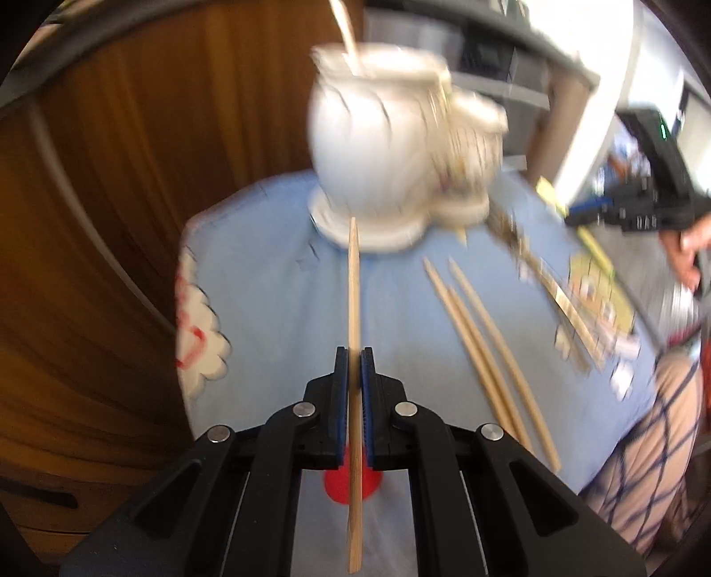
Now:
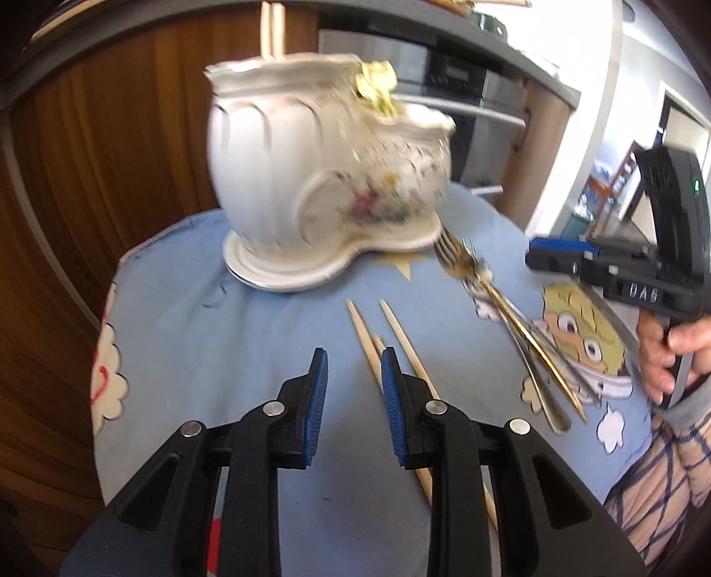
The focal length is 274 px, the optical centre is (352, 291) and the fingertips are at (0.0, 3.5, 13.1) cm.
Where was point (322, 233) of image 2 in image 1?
[410, 203]
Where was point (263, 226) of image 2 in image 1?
[368, 197]
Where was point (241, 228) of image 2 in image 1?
[344, 198]
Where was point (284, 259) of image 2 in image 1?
[373, 225]
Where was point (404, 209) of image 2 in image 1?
[467, 185]
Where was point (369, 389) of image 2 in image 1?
[453, 338]
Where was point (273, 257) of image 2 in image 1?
[364, 223]
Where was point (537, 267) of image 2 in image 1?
[573, 224]
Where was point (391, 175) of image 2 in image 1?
[463, 159]
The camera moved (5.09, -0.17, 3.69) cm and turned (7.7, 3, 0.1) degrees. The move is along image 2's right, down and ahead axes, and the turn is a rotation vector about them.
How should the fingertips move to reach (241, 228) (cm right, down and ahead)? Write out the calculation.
Match in image 1: (344, 198)
Lens distortion: too large to triangulate
Depth by eye: about 15.2 cm
Right of the camera: about -6.6 cm
Down from the camera: about -3.7 cm
Offset = (right, down, depth) - fingertips = (-6.6, -3.7, 15.2) - (0.0, 3.5, 13.1) = (-6.6, -7.2, 2.1) cm
Is that point where the fingertips would close? no
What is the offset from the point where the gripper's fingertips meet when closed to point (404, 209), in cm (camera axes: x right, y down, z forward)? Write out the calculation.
Match in image 1: (467, 185)
Lens distortion: too large to triangulate
Depth by eye: about 18.2 cm
Right of the camera: about 3.6 cm
Down from the camera: about -5.7 cm
Offset = (right, down, depth) - fingertips = (3.6, -5.7, 18.2) - (0.0, 3.5, 13.1) = (3.6, -9.2, 5.1) cm
Is that point where the fingertips would close? no
